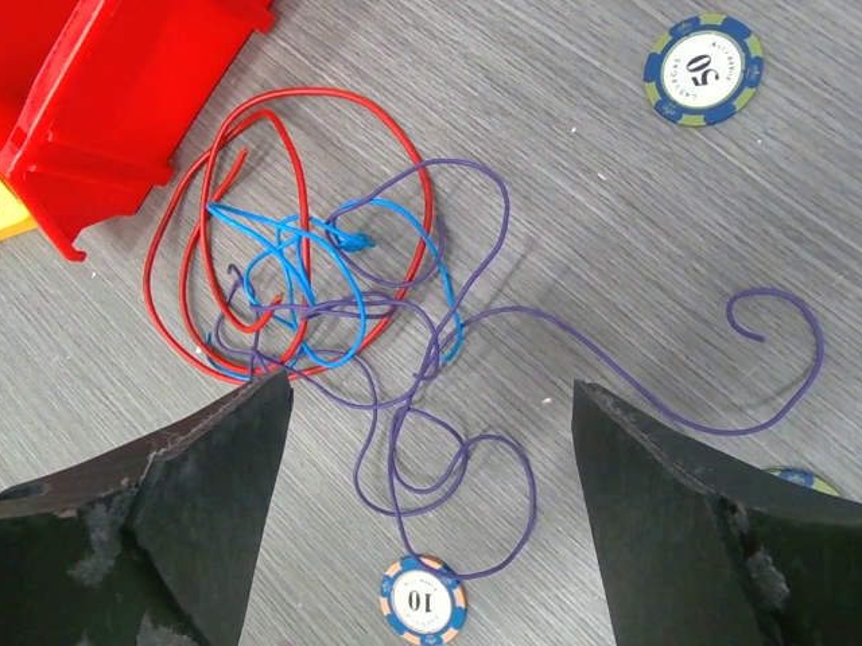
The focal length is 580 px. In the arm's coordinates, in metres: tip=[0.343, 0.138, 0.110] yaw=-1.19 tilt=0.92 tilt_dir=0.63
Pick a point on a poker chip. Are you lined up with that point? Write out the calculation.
Poker chip: at (703, 67)
Spot straight below the gripper: (505, 366)
Offset right in the picture ≈ 0.075 m
Offset up in the picture ≈ 0.112 m
Picture right, in the arm's axes = (cos(yaw), sin(yaw)) = (cos(-1.19), sin(-1.19)) = (0.372, -0.928)
Picture up, in the arm's axes = (-sin(yaw), cos(yaw)) = (0.928, 0.372)
Move = offset right · picture right + offset up · picture up = 0.075 · (0.372, -0.928) + 0.112 · (0.928, 0.372) = (0.132, -0.028) m
New position = tip + move = (0.343, 0.138) + (0.132, -0.028) = (0.475, 0.110) m
Distance to move = √(0.132² + (-0.028)²) = 0.135 m
Lined up (within 0.02 m)? 0.135 ≥ 0.02, so no
